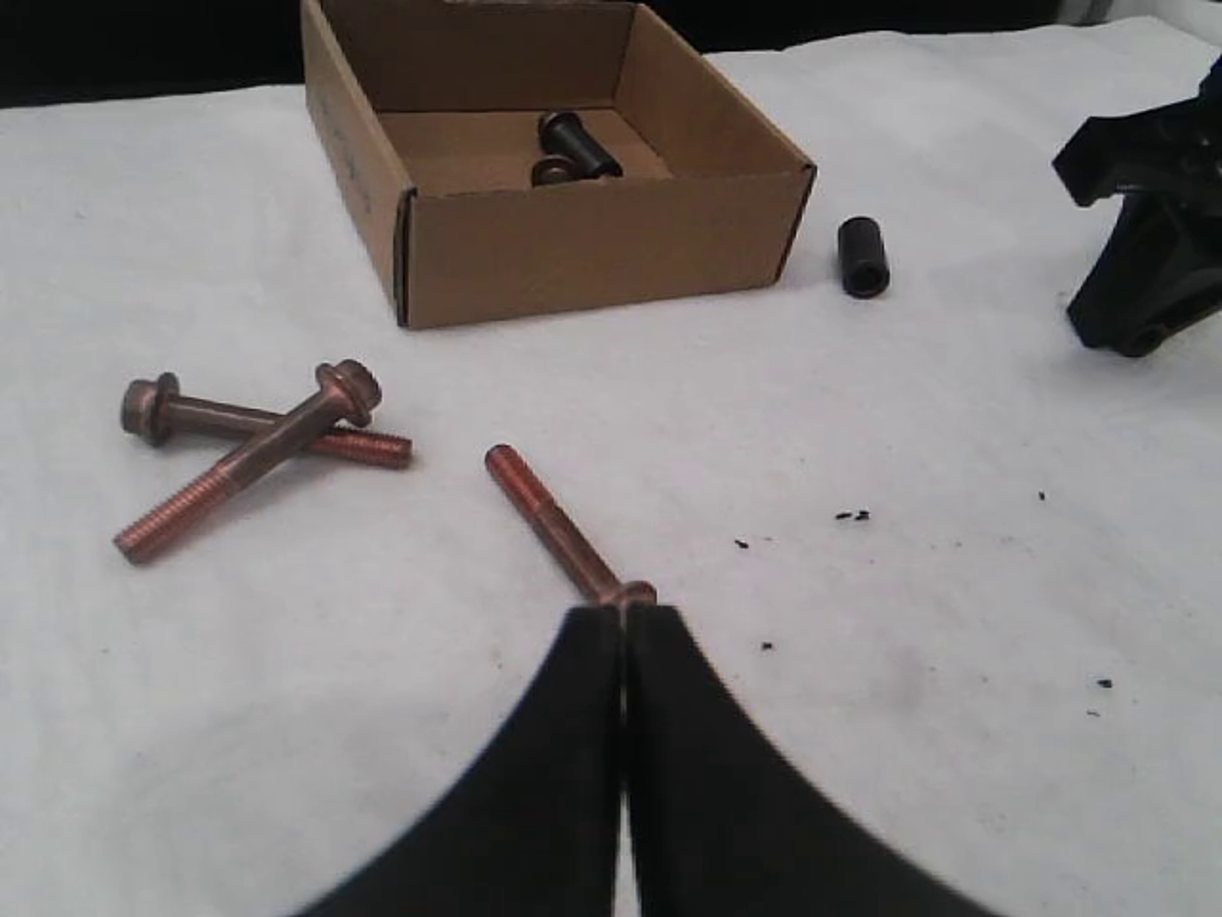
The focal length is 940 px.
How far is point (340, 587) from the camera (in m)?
0.23
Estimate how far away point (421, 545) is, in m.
0.24
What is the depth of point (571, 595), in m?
0.24
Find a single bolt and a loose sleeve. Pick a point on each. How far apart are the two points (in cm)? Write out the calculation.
Single bolt: pixel (550, 518), depth ≈ 24.6 cm
Loose sleeve: pixel (862, 253), depth ≈ 36.3 cm
Offset across the image ≈ 14.3 cm
Depth offset = 36.3 - 24.6 = 11.7 cm
Straight-line distance = sqrt(offset across the image^2 + depth offset^2) = sqrt(14.3^2 + 11.7^2) = 18.5 cm
